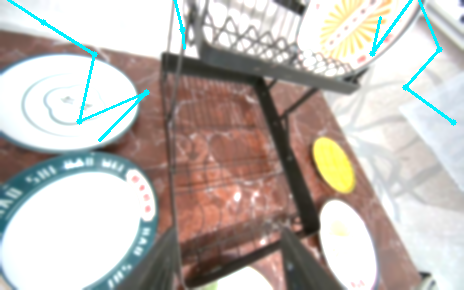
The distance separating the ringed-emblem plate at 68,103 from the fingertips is 38cm.
